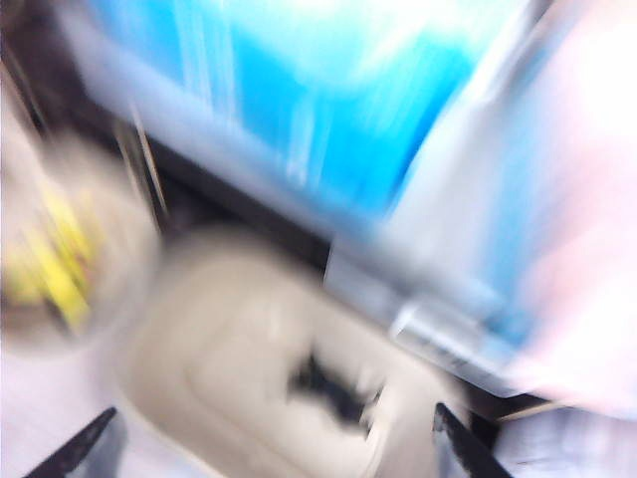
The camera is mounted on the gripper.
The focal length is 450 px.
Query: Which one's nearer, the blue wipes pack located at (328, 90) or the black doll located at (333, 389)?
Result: Checking the blue wipes pack located at (328, 90) against the black doll located at (333, 389), the one with less depth is the blue wipes pack.
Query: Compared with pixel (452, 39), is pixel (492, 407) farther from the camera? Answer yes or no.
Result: Yes.
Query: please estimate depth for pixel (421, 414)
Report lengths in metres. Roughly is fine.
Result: Pixel (421, 414) sits 0.27 meters from the camera.
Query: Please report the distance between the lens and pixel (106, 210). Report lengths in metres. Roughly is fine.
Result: The scene depth at pixel (106, 210) is 0.29 meters.
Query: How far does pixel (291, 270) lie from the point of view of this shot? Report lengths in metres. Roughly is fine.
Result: The depth of pixel (291, 270) is 0.28 meters.
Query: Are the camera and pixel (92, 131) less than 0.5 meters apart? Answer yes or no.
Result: Yes.
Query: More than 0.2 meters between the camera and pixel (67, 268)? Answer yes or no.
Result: Yes.
